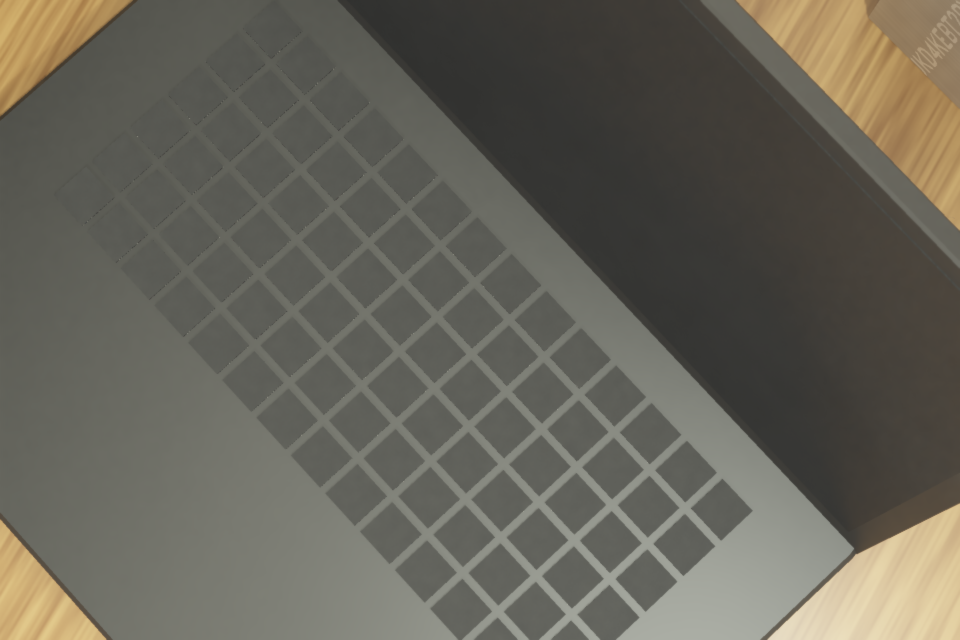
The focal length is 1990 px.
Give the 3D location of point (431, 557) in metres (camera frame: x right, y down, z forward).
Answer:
(-0.018, 0.087, 0.728)

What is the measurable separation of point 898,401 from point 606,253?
140 millimetres

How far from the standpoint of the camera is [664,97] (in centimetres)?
60.5

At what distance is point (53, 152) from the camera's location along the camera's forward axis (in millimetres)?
751

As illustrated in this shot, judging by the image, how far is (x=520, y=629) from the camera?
2.377 ft

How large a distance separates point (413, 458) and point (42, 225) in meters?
0.165

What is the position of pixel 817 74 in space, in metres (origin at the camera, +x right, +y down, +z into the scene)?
(0.130, -0.094, 0.766)

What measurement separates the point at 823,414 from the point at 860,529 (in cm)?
6.4

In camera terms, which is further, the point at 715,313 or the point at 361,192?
the point at 361,192

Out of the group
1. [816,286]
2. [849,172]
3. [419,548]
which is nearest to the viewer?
[849,172]

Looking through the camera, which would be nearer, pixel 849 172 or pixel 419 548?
pixel 849 172

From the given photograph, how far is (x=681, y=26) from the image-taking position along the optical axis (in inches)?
22.34

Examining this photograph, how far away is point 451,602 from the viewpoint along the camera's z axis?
0.726 metres

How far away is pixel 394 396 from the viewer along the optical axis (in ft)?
2.416

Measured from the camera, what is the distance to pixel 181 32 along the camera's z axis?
757 millimetres

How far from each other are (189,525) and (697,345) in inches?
7.75

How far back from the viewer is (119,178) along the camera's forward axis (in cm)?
74.8
